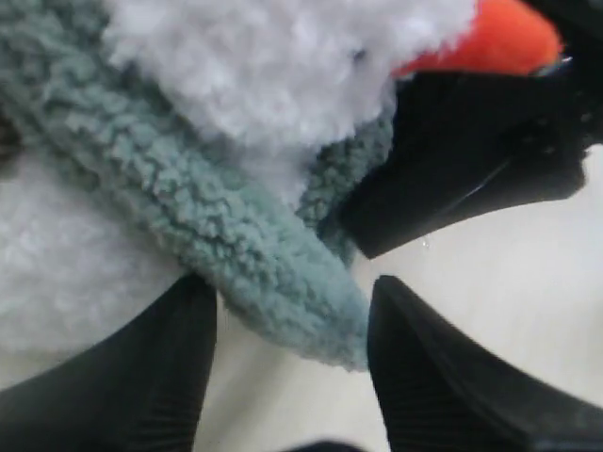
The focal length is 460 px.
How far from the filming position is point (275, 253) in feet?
0.35

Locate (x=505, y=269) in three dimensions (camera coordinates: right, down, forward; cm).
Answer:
(14.5, 4.6, 33.0)

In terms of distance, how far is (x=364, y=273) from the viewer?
0.26 m

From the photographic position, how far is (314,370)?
0.22 m

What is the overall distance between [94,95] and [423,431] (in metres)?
0.09

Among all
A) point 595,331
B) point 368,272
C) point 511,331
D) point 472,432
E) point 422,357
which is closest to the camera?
point 472,432

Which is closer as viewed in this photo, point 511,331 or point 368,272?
point 368,272

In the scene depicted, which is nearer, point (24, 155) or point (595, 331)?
point (24, 155)

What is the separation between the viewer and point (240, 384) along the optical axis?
0.20 metres

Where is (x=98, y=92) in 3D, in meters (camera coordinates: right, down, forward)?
(-0.039, -0.022, 0.090)

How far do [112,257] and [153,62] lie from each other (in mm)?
48

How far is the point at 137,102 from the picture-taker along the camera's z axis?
0.09 m

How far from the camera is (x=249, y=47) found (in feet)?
0.29

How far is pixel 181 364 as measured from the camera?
0.09 meters

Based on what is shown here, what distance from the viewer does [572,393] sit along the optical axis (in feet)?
1.03

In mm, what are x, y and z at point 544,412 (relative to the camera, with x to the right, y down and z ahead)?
(32, 27, 61)

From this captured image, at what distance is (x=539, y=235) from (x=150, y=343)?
0.36 m

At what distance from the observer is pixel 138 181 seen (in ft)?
0.32

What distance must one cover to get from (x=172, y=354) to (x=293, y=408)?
140 millimetres

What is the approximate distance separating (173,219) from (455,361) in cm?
6.2

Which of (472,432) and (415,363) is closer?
(472,432)

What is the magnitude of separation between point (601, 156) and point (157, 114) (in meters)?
0.53

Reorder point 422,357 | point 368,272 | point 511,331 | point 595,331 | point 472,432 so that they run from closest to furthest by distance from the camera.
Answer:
point 472,432 → point 422,357 → point 368,272 → point 511,331 → point 595,331
